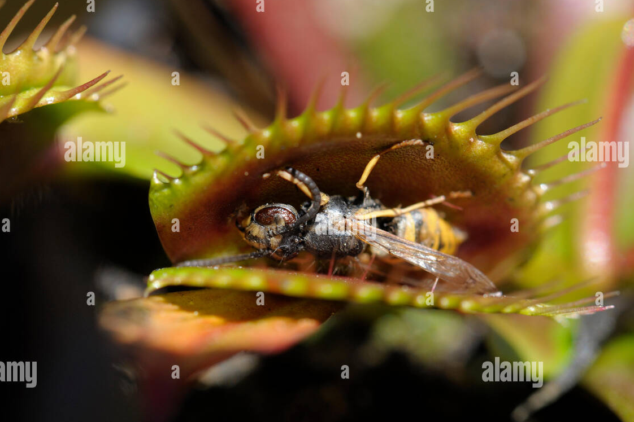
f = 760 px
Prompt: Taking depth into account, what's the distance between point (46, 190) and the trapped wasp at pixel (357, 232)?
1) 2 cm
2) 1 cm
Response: 1

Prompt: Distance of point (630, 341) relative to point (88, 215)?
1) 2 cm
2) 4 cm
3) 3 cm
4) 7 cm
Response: 2

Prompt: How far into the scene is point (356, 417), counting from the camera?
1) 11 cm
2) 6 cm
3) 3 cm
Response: 2

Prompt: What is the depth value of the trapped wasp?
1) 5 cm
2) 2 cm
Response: 1

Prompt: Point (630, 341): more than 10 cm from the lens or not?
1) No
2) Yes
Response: 1

